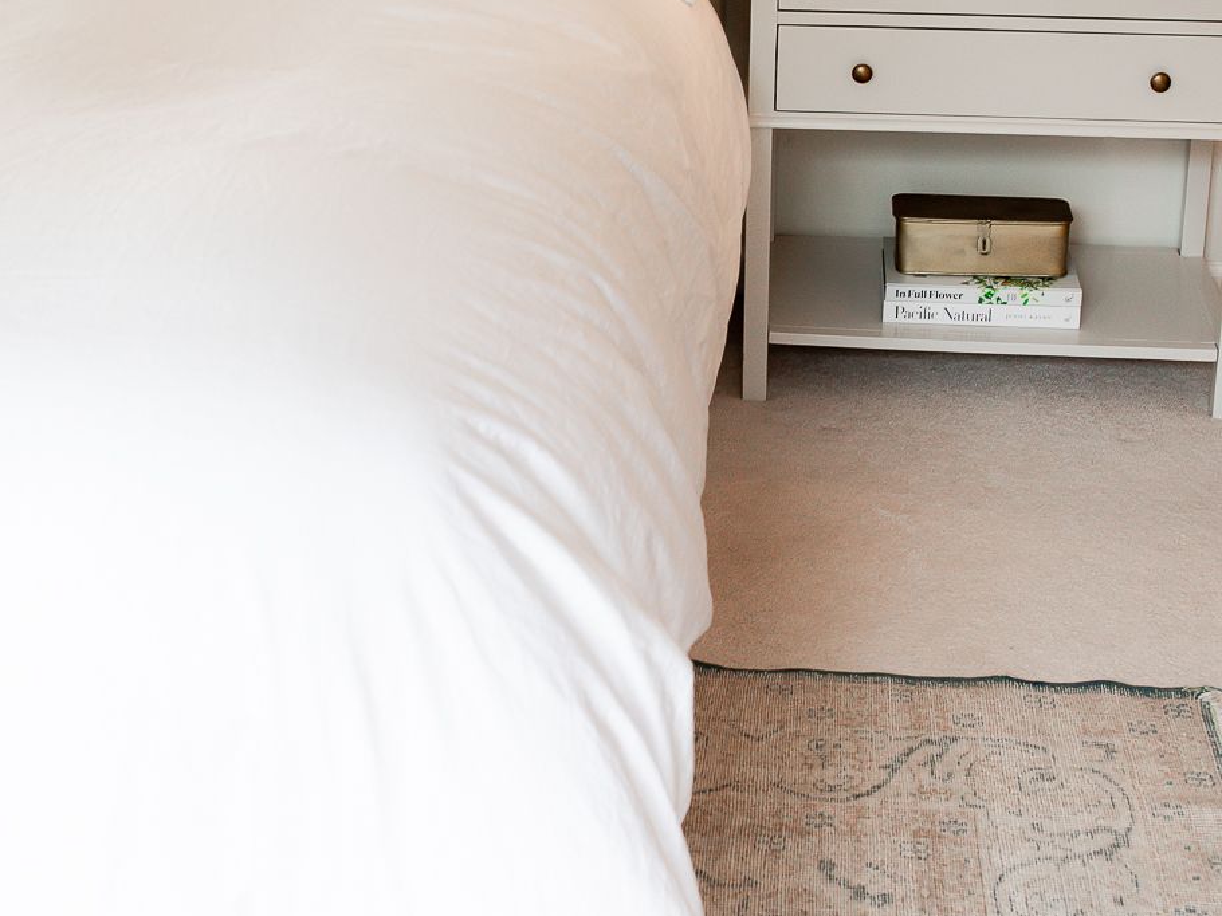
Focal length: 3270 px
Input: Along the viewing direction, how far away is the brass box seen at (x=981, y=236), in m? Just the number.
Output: 4.19
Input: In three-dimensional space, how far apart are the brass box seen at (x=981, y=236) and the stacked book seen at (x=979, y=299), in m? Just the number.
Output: 0.08
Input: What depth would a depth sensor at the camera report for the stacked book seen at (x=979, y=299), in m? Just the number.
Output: 4.18
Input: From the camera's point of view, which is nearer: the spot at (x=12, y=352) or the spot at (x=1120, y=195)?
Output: spot at (x=12, y=352)
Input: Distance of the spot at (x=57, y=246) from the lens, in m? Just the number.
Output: 2.81
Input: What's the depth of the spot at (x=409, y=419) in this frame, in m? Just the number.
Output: 2.67
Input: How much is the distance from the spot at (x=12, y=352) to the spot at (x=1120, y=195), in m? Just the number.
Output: 2.19
